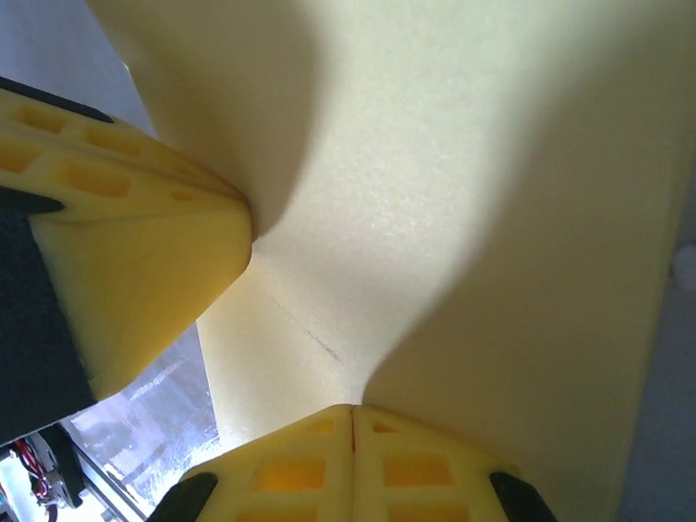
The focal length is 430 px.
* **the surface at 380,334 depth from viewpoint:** 0.08 meters
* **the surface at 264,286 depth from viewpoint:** 0.10 meters
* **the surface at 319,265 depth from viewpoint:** 0.08 meters
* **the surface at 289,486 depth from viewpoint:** 0.07 meters
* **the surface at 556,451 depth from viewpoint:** 0.07 meters
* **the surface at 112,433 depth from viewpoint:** 0.21 meters
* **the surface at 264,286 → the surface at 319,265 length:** 0.02 meters
